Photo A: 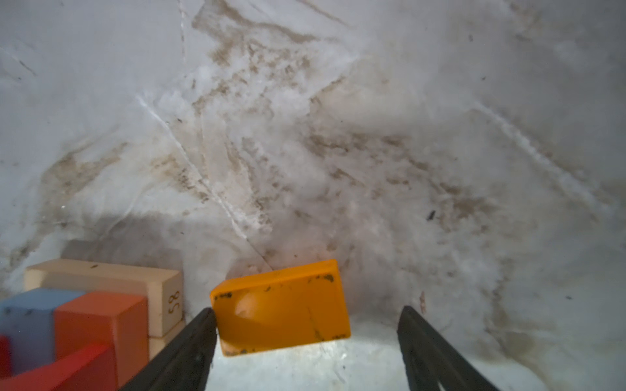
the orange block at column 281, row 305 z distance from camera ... 9.4 centimetres.
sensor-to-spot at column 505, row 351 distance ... 9.7 centimetres.
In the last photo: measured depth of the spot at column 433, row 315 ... 10.0 centimetres.
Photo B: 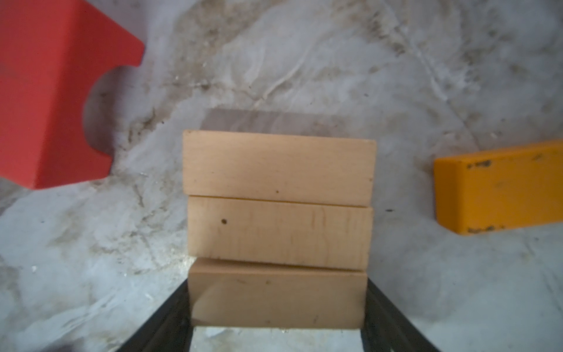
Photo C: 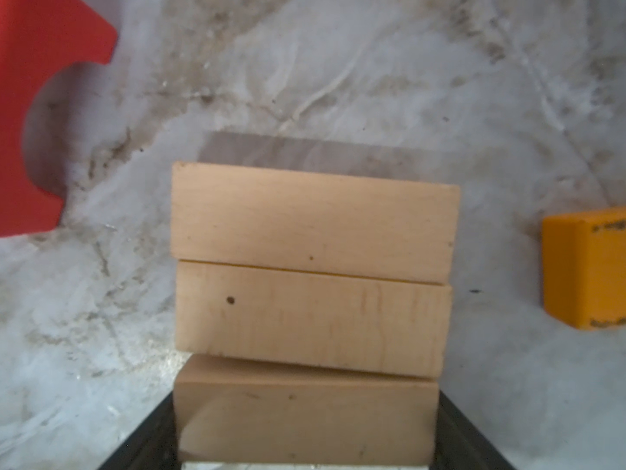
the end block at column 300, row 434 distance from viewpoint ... 8.2 centimetres.
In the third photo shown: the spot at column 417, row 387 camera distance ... 8.1 centimetres.
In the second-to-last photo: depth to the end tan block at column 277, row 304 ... 8.1 centimetres.
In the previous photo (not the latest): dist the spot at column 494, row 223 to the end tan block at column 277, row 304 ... 9.0 centimetres.
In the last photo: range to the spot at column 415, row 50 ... 8.4 centimetres.
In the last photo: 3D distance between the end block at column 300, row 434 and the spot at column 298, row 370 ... 1.6 centimetres.
